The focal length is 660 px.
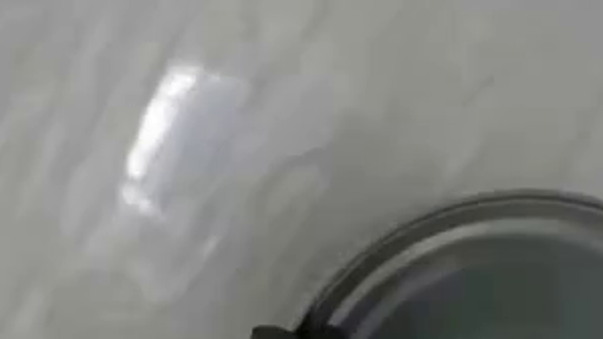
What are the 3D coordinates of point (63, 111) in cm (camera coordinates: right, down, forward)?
(-4.5, -1.1, 12.2)

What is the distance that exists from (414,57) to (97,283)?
74 mm

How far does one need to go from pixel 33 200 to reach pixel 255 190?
43 millimetres

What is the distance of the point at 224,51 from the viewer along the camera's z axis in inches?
4.91

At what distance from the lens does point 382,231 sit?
12.6 cm

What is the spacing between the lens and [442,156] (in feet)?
0.418

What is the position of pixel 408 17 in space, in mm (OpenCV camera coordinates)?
(19, -28, 127)

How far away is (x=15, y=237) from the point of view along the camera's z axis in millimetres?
121

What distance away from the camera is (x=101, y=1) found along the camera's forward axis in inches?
4.85

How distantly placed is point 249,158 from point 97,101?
1.20 inches

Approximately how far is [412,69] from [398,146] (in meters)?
0.014

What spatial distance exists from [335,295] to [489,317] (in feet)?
0.095

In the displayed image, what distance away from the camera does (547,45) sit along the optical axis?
12.9 cm

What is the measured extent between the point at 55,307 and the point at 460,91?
8.8 centimetres

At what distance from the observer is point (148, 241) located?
12.3 cm

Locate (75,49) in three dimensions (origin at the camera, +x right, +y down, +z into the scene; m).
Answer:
(-0.043, -0.022, 0.123)

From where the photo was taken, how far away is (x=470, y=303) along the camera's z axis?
12.4 centimetres

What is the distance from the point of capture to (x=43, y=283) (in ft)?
0.399
